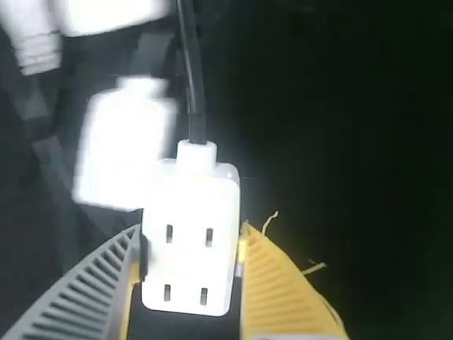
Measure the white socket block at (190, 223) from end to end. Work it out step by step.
Real size ~ 6.1 cm
Edges: (182, 312), (198, 146)
Size in pixels = sqrt((198 - 182)**2 + (312 - 146)**2) = 167 px
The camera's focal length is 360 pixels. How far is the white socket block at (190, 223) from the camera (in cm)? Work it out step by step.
Depth = focal length * real size / size in pixels = 360 * 6.1 / 167 = 13.1 cm
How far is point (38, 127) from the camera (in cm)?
16.8
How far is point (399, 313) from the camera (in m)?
0.22
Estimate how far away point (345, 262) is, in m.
0.20
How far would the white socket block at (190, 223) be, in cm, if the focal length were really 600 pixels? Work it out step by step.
Depth = focal length * real size / size in pixels = 600 * 6.1 / 167 = 21.9 cm
